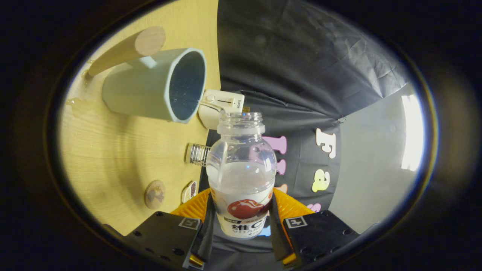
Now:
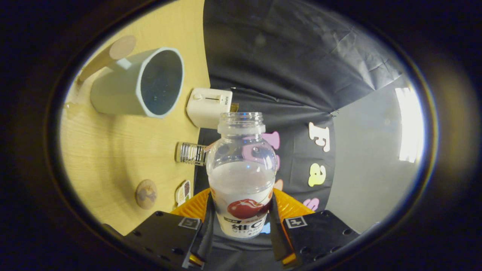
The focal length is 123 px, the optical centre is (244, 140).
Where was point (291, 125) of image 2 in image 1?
[299, 130]
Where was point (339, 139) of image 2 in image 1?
[345, 146]
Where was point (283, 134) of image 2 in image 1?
[290, 139]
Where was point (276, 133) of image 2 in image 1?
[283, 138]
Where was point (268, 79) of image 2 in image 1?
[278, 84]
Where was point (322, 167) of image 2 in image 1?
[326, 173]
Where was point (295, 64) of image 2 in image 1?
[305, 69]
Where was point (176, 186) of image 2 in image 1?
[183, 187]
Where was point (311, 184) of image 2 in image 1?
[314, 190]
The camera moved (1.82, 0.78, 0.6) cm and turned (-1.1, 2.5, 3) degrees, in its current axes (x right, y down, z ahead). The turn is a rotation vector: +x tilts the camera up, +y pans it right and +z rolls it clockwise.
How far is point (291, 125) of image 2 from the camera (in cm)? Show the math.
Match in image 1: (299, 130)
Lens distortion: small
Without the rotation = (299, 130) rotated by (1.1, -2.5, -3) degrees = (292, 125)
Shift in x = 292 − 291 = 1 px, too small to triangulate
Depth ≈ 101.2 cm
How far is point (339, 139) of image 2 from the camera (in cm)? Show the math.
Match in image 1: (345, 146)
Lens distortion: too large to triangulate
Depth ≈ 113.8 cm
